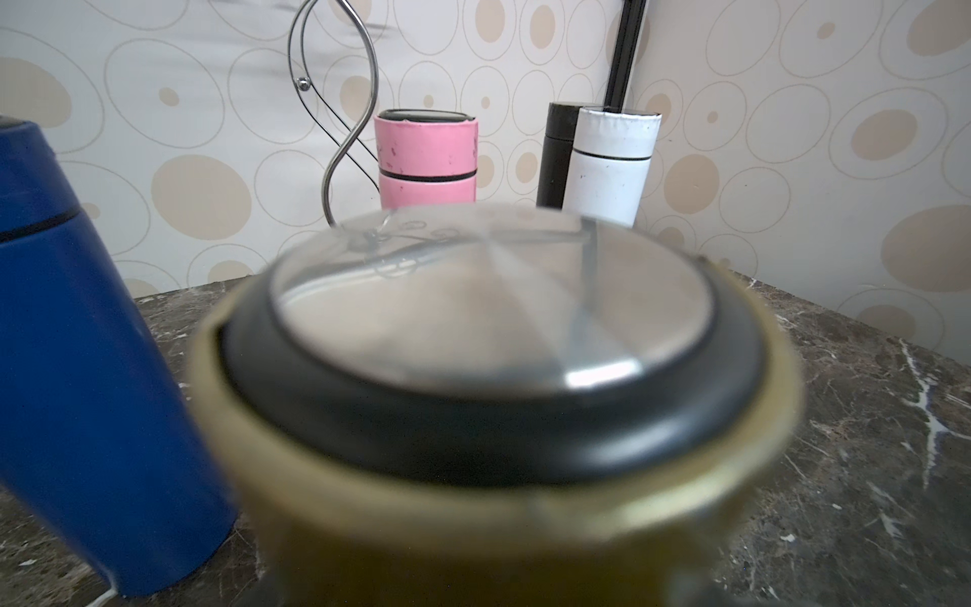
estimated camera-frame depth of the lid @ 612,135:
25.5 cm.
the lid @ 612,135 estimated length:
6.0 cm.
